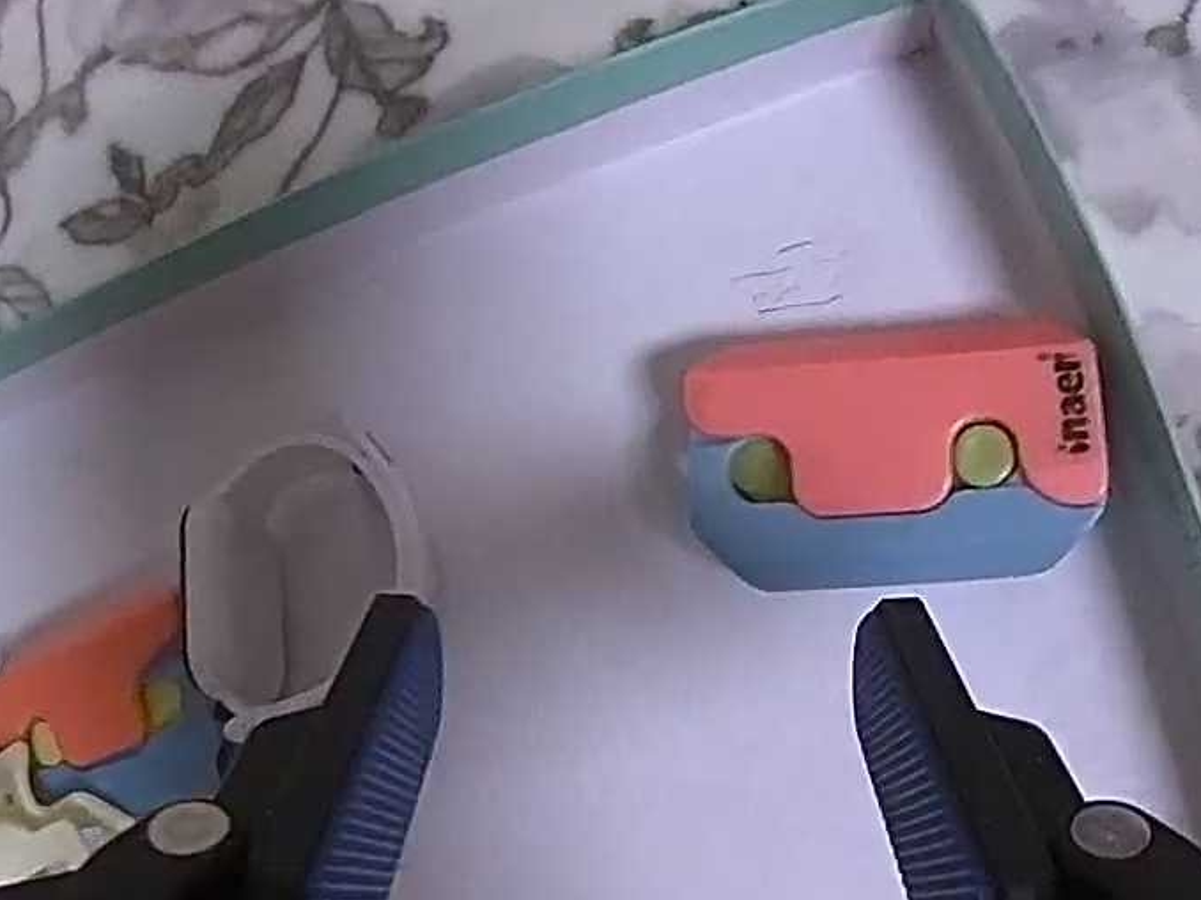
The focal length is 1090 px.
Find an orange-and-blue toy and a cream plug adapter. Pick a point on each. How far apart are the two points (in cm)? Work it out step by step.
Orange-and-blue toy: pixel (893, 454), depth ≈ 17.5 cm
Cream plug adapter: pixel (7, 844), depth ≈ 18.1 cm
Gap in the image plane ≈ 19.2 cm
Depth gap = 18.1 - 17.5 = 0.6 cm
Distance = √(gap in the image plane² + depth gap²) = √(19.2² + 0.6²) = 19.2 cm
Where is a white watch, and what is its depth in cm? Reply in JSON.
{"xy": [300, 560], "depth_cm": 22.0}
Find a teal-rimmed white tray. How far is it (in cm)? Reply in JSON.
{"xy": [1185, 507], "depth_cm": 15.5}
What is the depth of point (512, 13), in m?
0.245
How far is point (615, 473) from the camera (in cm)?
20.7
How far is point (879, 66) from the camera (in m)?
0.215
